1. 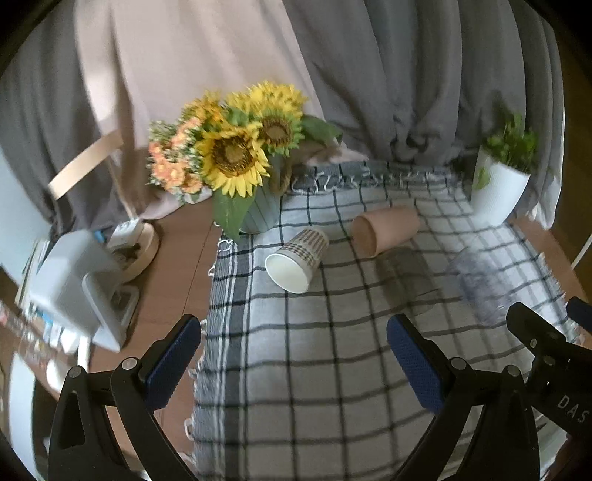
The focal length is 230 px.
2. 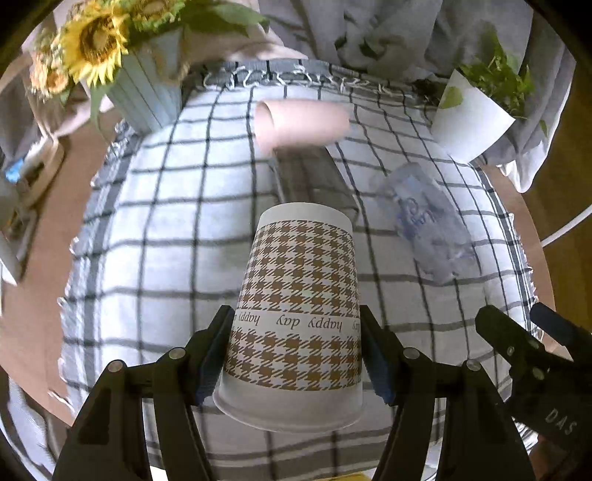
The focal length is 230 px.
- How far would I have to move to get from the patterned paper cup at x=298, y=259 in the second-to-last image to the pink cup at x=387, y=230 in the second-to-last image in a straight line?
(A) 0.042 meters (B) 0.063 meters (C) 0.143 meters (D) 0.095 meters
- (C)
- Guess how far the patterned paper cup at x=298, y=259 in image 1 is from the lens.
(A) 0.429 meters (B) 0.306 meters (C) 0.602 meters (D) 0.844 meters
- (B)
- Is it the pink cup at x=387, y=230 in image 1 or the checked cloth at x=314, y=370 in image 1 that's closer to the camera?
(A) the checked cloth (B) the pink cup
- (A)
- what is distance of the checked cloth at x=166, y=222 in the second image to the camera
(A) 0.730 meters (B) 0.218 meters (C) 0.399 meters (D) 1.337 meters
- (B)
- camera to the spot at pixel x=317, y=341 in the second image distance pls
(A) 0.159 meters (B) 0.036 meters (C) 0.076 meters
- (C)
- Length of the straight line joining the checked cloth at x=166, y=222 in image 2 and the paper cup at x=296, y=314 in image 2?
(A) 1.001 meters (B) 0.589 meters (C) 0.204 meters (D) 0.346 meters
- (C)
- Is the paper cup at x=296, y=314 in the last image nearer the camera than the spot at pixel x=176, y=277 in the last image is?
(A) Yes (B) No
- (A)
